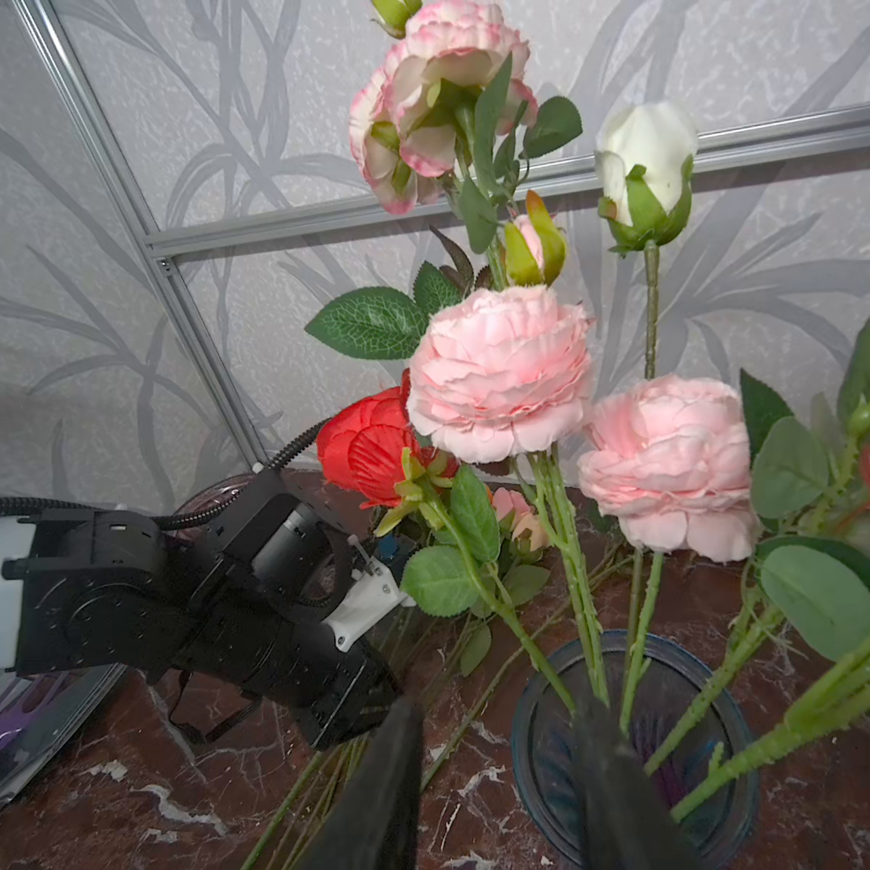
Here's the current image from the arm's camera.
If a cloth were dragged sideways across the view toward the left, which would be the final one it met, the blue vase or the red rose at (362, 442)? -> The red rose
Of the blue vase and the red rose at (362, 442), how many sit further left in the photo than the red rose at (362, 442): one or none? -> None
